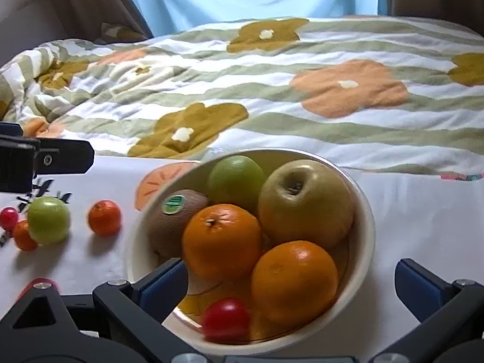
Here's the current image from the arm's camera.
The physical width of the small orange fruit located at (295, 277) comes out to 5 cm.
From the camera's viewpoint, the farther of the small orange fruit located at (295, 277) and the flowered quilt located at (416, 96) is the flowered quilt.
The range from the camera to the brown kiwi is 27 cm.
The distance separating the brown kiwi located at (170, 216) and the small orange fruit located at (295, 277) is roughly 12 cm.
